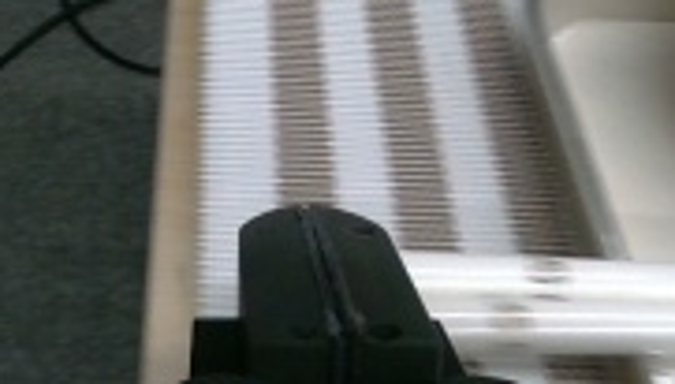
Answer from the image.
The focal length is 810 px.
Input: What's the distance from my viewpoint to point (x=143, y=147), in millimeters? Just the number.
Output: 1056
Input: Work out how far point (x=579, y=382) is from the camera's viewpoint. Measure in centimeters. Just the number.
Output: 14.1
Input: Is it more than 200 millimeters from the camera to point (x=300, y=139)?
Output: No
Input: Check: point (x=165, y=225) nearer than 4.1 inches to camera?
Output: No
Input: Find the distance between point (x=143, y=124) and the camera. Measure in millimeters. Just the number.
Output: 1080
